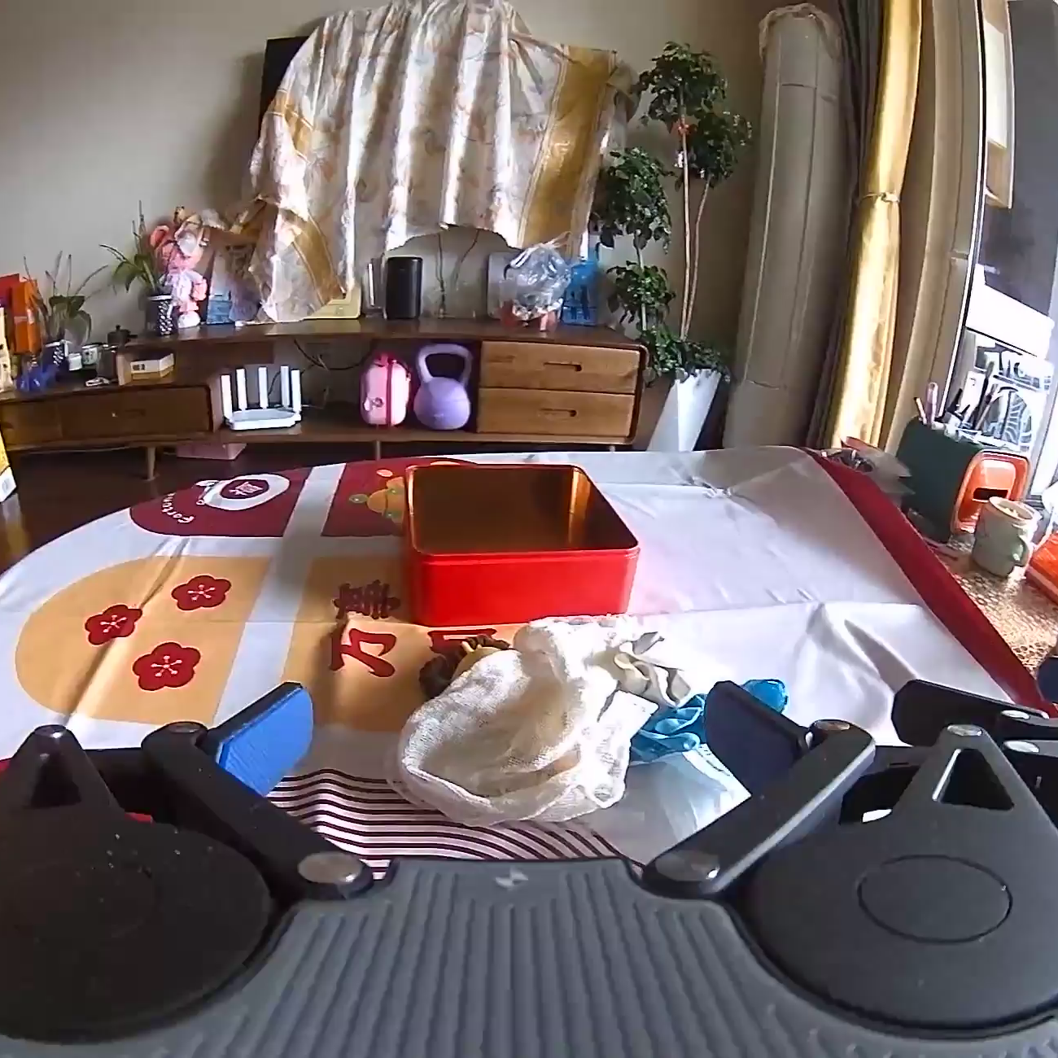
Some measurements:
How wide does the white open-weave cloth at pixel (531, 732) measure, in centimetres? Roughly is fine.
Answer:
Around 13 cm
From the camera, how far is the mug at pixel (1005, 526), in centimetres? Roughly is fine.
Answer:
Around 58 cm
